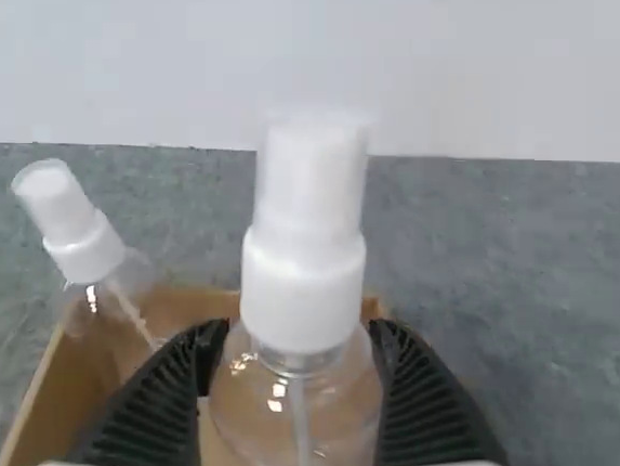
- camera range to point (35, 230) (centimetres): 43
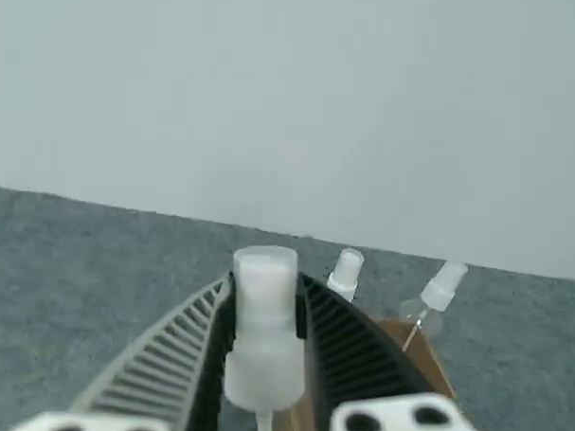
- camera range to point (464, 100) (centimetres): 48
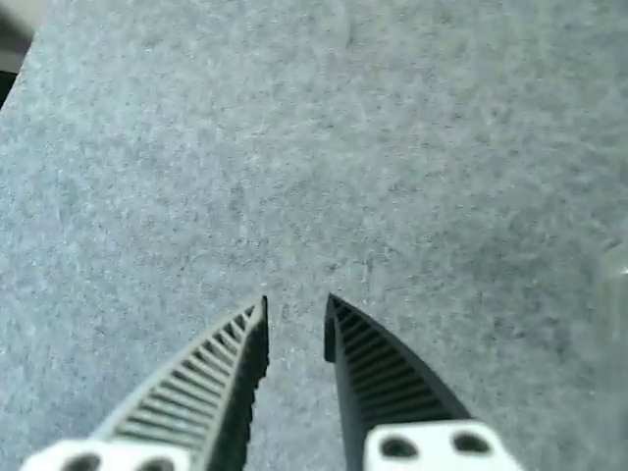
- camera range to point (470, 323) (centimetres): 22
